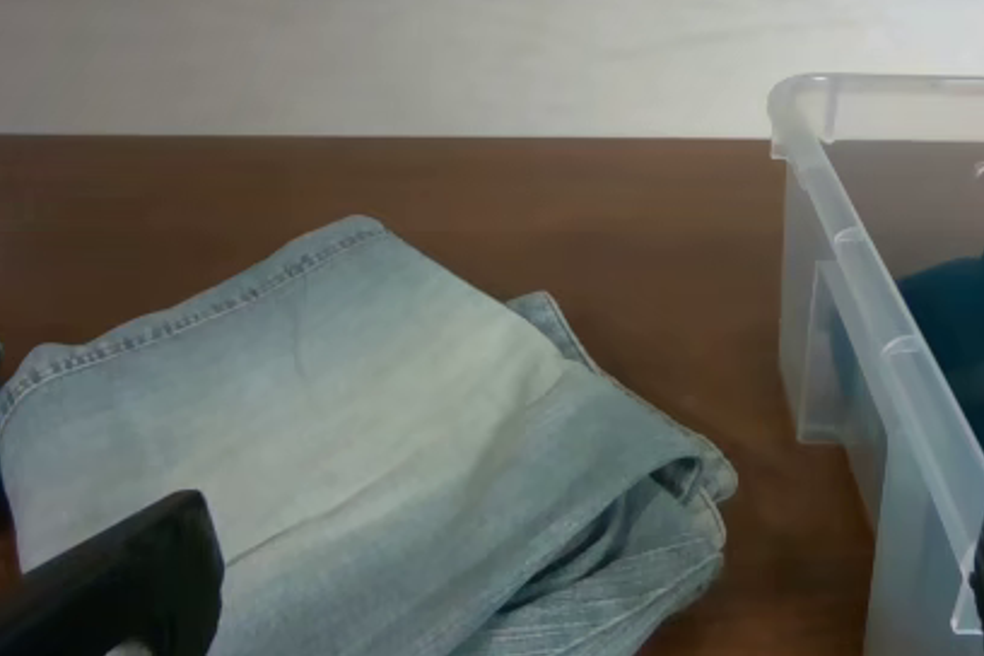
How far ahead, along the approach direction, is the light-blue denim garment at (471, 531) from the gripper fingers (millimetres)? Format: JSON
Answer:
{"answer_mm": 111}
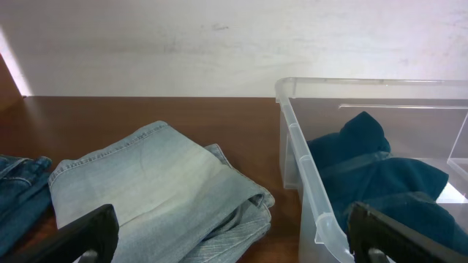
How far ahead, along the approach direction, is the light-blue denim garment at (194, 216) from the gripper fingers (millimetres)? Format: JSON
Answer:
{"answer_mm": 111}
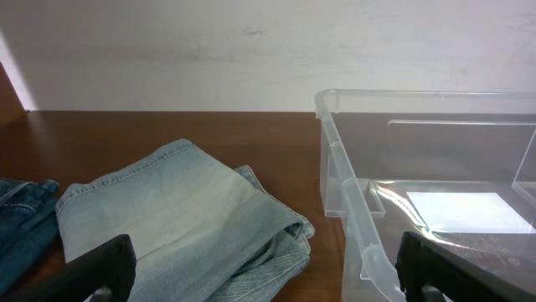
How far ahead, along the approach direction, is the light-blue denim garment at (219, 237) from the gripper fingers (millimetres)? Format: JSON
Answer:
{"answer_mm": 130}
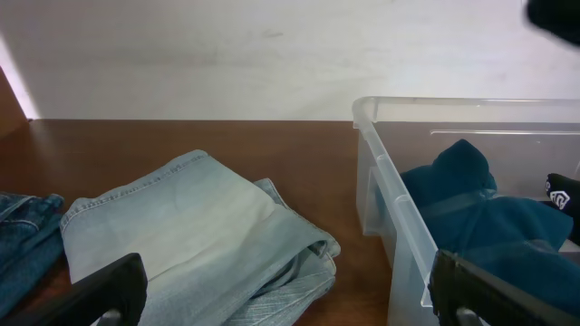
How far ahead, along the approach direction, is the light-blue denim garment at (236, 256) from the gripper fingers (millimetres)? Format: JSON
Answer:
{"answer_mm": 130}
